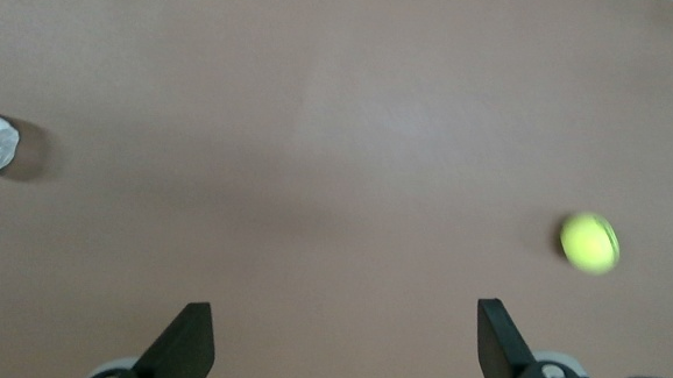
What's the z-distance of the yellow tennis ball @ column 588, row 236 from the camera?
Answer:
From where the picture was taken, the yellow tennis ball @ column 588, row 236 is about 22.3 in away.
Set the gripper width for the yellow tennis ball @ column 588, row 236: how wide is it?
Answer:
The real-world width of the yellow tennis ball @ column 588, row 236 is close to 2.5 in.
